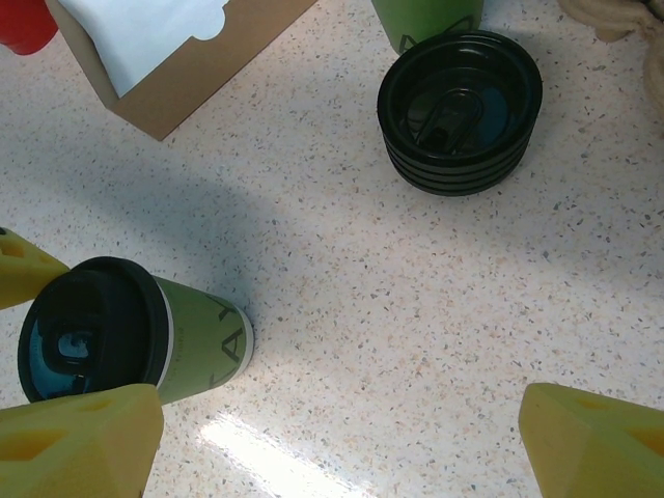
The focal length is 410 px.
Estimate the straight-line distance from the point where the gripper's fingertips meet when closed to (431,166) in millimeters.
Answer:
163

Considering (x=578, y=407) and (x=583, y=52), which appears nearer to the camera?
(x=578, y=407)

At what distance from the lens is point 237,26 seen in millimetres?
320

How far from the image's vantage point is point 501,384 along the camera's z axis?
24.1cm

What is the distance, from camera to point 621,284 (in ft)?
0.760

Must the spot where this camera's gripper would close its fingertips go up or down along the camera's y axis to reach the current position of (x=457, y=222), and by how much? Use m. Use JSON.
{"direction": "up", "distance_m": 0.055}

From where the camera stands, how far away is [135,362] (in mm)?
184

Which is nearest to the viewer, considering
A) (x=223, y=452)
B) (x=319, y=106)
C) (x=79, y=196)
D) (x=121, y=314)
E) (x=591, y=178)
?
(x=121, y=314)

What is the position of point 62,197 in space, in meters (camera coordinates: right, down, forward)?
(-0.268, -0.055, 0.398)

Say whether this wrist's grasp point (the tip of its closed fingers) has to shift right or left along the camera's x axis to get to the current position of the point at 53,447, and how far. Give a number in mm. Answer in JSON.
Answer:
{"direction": "left", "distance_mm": 46}

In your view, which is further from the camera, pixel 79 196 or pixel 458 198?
pixel 79 196

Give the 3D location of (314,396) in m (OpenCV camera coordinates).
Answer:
(-0.013, 0.098, 0.276)

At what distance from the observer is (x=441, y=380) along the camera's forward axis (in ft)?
0.828

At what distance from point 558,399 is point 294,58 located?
33.5cm

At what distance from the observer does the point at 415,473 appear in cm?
24.6

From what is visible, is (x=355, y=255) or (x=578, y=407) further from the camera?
(x=355, y=255)

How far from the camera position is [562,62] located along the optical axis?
269mm

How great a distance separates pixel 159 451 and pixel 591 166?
361 millimetres

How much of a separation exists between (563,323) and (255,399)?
208 mm

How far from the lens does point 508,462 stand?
23.1 centimetres

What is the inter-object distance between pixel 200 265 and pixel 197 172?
0.082 meters

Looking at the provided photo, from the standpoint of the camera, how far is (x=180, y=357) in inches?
8.03

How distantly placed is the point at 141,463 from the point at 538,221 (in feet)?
0.810

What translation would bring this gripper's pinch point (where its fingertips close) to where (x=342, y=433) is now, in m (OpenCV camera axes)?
(0.005, 0.083, 0.172)

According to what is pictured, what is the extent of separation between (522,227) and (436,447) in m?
0.146

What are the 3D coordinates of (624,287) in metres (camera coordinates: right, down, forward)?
(0.167, 0.020, 0.231)

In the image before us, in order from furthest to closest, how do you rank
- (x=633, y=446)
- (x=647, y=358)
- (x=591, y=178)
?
(x=591, y=178), (x=647, y=358), (x=633, y=446)
